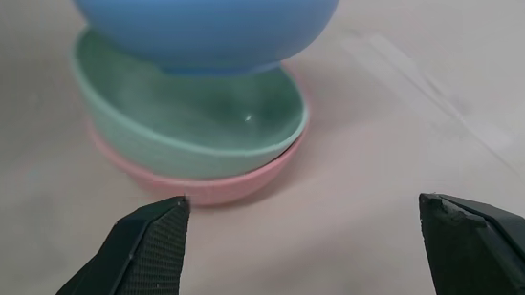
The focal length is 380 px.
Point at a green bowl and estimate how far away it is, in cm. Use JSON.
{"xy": [152, 133], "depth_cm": 17.0}
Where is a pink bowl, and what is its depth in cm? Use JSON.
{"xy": [220, 187], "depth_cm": 19.7}
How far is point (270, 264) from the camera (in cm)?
22.6
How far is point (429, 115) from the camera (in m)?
0.350
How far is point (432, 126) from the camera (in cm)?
34.1
